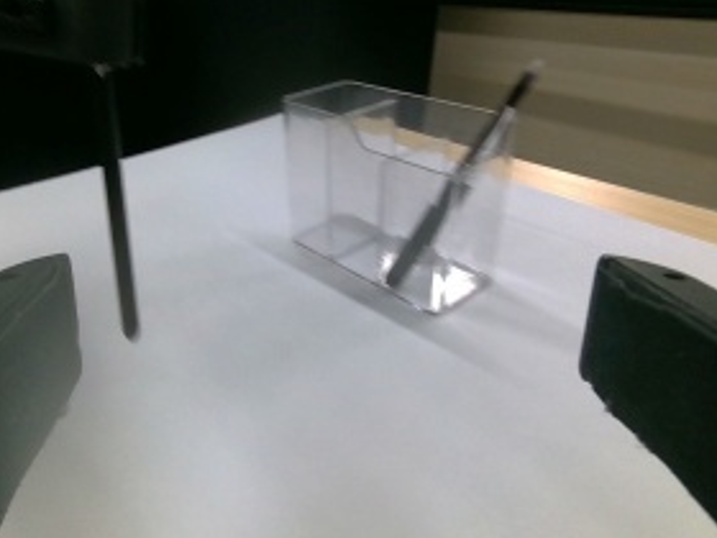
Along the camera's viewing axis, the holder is 298 millimetres out.
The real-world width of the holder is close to 128 millimetres.
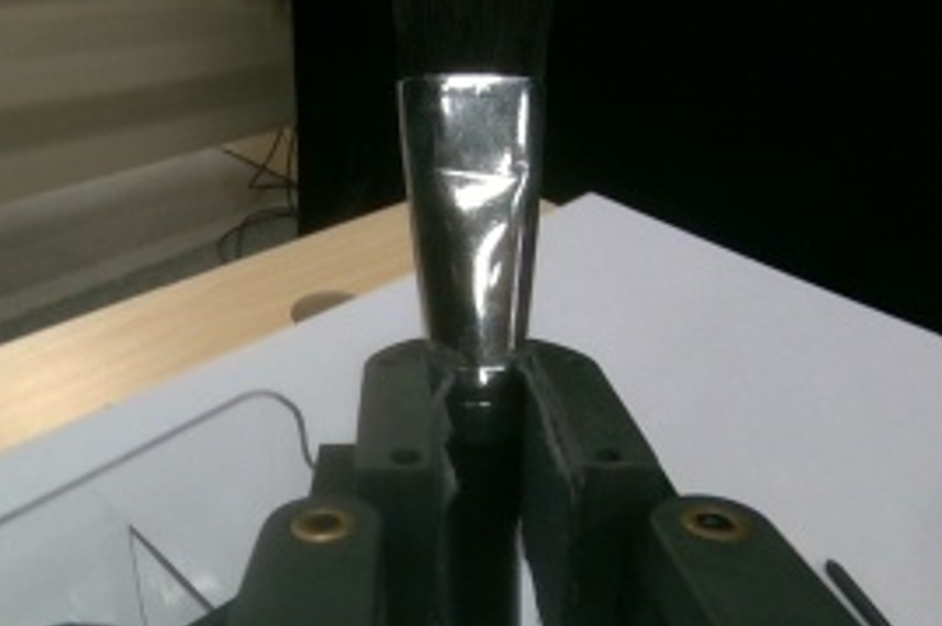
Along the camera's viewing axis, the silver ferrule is 81 millimetres out.
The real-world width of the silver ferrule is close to 13 millimetres.
